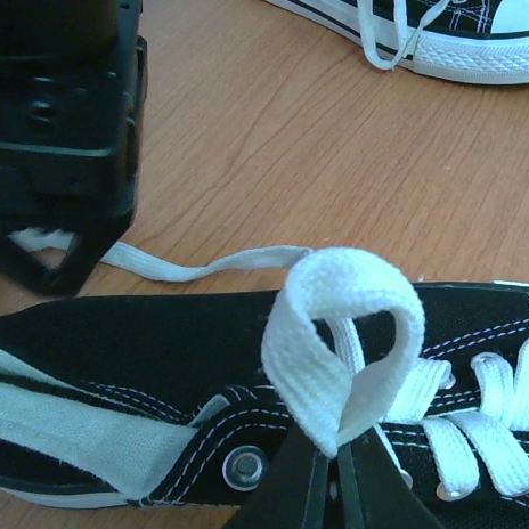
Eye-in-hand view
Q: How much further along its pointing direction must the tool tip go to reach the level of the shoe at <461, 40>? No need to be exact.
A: ~8 inches
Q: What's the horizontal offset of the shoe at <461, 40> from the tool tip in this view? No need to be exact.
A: 3 inches right
